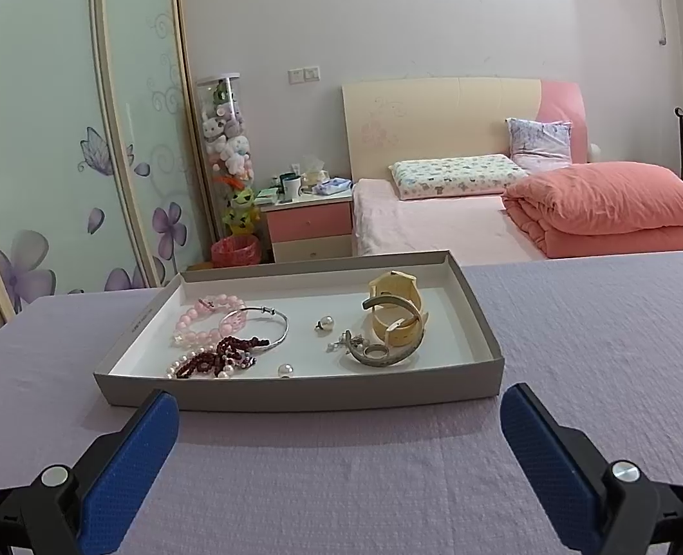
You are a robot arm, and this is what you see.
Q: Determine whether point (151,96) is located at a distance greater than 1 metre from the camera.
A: yes
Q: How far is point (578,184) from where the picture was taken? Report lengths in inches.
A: Point (578,184) sits about 42.7 inches away.
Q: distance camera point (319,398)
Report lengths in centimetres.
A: 26.8 centimetres.
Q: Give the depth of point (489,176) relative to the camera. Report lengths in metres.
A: It's about 1.748 metres away.
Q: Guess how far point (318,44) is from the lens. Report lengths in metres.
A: It's roughly 1.951 metres from the lens.
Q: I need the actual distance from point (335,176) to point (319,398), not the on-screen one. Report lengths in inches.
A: It comes to 82.5 inches.
